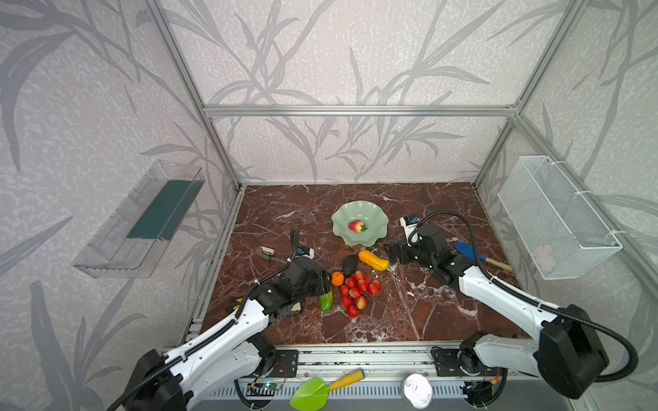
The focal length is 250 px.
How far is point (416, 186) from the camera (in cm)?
123.7
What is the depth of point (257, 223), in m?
1.096
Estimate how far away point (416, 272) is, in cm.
95.1
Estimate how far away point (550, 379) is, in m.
0.441
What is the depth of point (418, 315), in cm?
85.2
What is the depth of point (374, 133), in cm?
107.5
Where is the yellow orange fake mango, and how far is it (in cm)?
(381, 265), 92.4 cm
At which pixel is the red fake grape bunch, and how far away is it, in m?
(356, 289), 0.838 m
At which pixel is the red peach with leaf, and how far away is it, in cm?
(358, 227), 103.0 cm
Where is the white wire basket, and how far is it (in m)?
(551, 238), 0.803 m
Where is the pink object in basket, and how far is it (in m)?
(543, 254), 0.752 m
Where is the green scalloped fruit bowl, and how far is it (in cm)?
(372, 216), 108.3 cm
